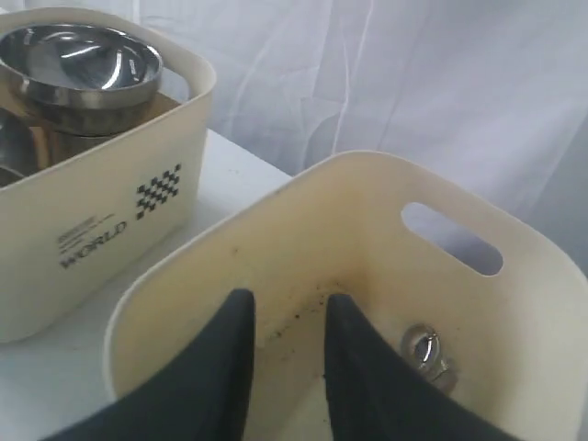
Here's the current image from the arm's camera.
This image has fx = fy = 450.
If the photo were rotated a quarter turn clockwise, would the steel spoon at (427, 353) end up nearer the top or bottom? bottom
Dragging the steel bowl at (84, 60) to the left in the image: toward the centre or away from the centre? away from the centre
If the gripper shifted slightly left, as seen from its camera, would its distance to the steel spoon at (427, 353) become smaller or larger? larger
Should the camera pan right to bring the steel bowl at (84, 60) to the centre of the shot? no
